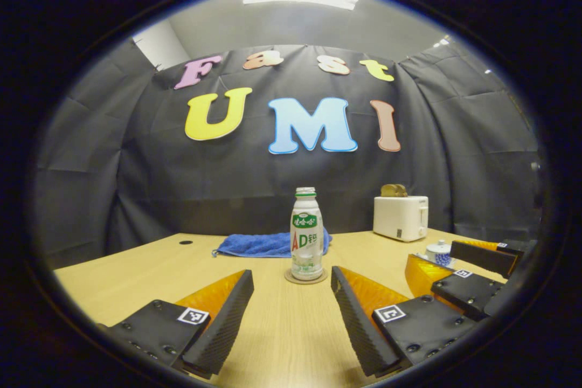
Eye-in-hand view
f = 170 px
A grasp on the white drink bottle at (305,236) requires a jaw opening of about 6 cm.
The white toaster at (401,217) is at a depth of 49 cm.
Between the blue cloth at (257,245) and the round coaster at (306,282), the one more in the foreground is the round coaster.
